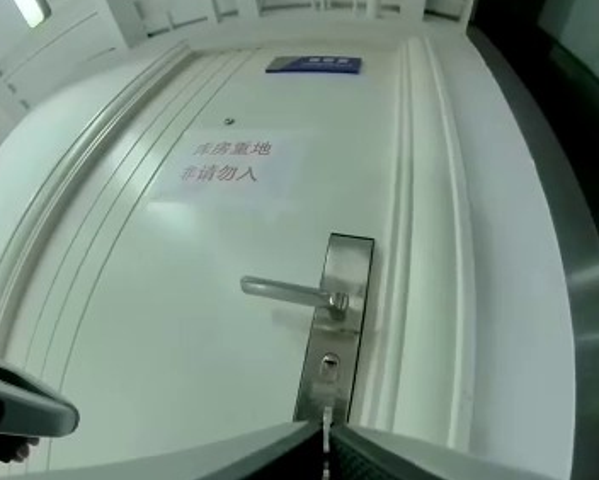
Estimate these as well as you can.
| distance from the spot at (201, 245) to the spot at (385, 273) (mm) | 308 |
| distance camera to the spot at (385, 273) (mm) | 355 |
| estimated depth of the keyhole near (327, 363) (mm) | 297 |
